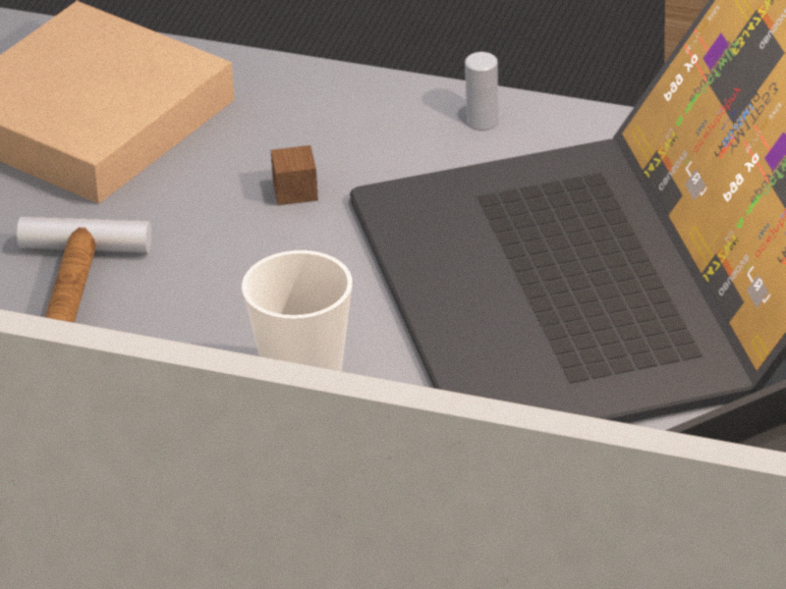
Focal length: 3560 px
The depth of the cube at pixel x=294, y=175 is 304 cm.
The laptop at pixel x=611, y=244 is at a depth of 297 cm.
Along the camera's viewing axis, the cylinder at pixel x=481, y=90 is 310 cm out.
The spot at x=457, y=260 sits 296 cm from the camera.
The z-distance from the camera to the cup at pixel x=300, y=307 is 287 cm.
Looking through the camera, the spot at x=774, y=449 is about 277 cm away.
